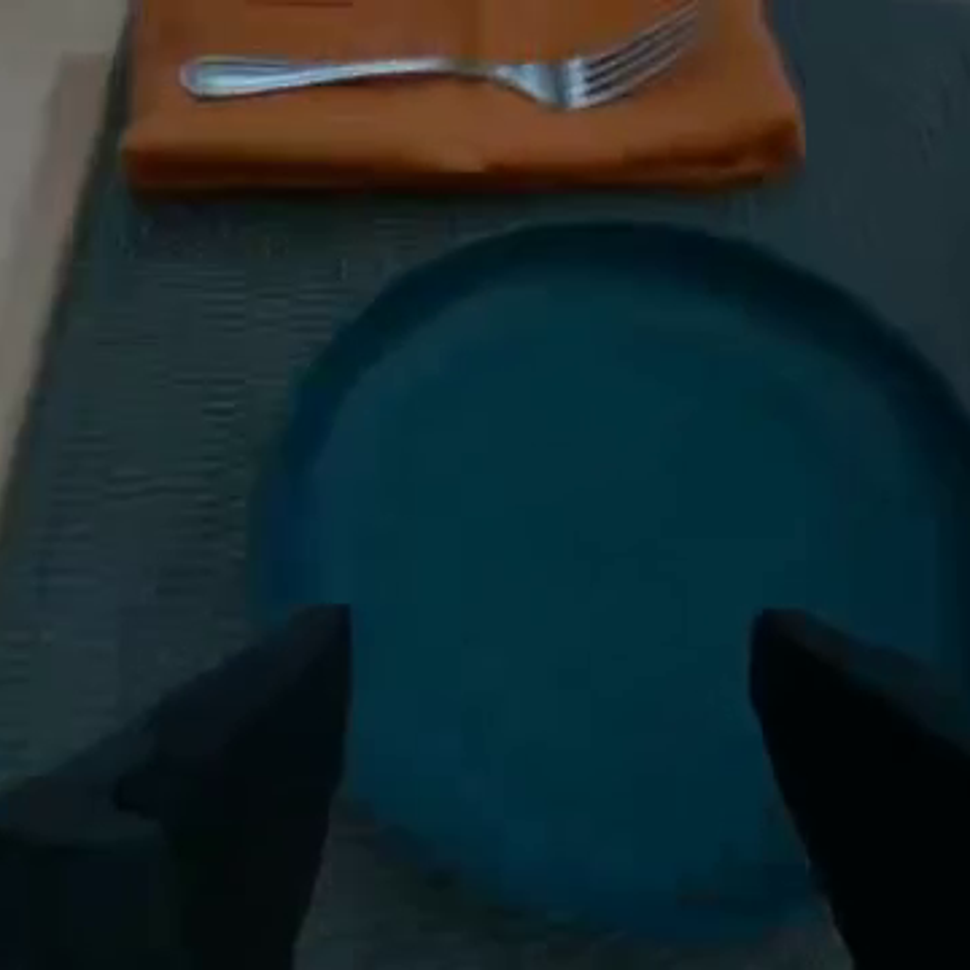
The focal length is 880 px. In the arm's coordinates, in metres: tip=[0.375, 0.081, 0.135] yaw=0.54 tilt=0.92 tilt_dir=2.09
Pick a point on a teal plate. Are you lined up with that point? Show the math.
Teal plate: pixel (637, 551)
Spot straight below the gripper: (493, 830)
Error right in the picture ≈ 0.041 m
Error up in the picture ≈ 0.074 m
Picture right, in the arm's axes = (cos(yaw), sin(yaw)) = (cos(0.54), sin(0.54)) = (0.858, 0.514)
Picture up, in the arm's axes = (-sin(yaw), cos(yaw)) = (-0.514, 0.858)
Move = error right · picture right + error up · picture up = 0.041 · (0.858, 0.514) + 0.074 · (-0.514, 0.858) = (-0.003, 0.085) m
Target = tip + move = (0.375, 0.081) + (-0.003, 0.085) = (0.372, 0.166) m
Distance to move = √((-0.003)² + 0.085²) = 0.085 m
Lined up (within 0.02 m)? 0.085 ≥ 0.02, so no
